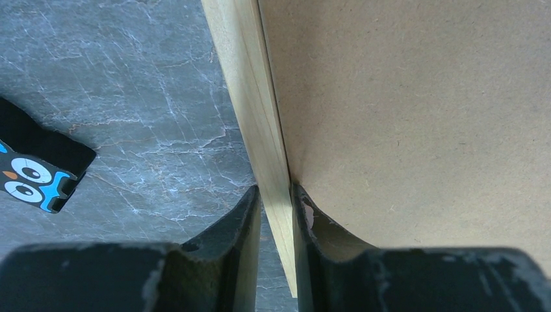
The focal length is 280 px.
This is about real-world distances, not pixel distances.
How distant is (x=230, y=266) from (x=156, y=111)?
95 millimetres

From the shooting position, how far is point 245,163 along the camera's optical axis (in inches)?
5.89

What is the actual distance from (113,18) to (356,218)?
0.160 meters

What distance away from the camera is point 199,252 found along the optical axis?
68 mm

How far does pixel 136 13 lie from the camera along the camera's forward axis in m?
0.101

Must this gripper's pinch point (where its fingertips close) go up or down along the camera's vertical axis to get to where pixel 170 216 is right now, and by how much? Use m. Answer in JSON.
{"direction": "down", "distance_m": 0.021}

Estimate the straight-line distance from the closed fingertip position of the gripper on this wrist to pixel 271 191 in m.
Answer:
0.002

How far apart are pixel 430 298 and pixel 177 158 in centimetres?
14.1

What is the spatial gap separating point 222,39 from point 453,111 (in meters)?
0.100

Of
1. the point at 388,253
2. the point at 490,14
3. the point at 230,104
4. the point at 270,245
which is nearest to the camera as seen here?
the point at 388,253

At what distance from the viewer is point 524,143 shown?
130mm

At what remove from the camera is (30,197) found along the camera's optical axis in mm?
152

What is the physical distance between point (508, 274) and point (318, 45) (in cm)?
9.3

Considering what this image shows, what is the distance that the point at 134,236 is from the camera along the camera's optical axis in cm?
21.0

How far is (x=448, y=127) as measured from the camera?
4.96 inches

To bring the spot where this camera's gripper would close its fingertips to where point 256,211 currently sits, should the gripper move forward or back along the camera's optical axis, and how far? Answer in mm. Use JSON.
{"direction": "back", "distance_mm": 35}

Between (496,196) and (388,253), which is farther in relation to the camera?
(496,196)

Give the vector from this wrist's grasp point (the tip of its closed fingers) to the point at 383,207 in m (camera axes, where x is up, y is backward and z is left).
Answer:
(-0.011, -0.018, -0.063)

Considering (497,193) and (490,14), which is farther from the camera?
(497,193)

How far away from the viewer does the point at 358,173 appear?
149mm

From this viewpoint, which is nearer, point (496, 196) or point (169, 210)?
point (496, 196)

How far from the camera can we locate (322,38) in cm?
10.3

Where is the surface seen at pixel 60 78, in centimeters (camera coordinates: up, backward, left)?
(3.4, -12.1, 9.6)

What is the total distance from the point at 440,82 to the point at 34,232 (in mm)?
287

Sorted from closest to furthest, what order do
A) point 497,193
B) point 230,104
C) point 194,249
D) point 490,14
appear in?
point 194,249 → point 490,14 → point 230,104 → point 497,193

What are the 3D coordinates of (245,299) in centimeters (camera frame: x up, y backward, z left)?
(-4.1, -8.1, 1.0)

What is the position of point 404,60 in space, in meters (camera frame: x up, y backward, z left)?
(0.037, -0.107, -0.048)
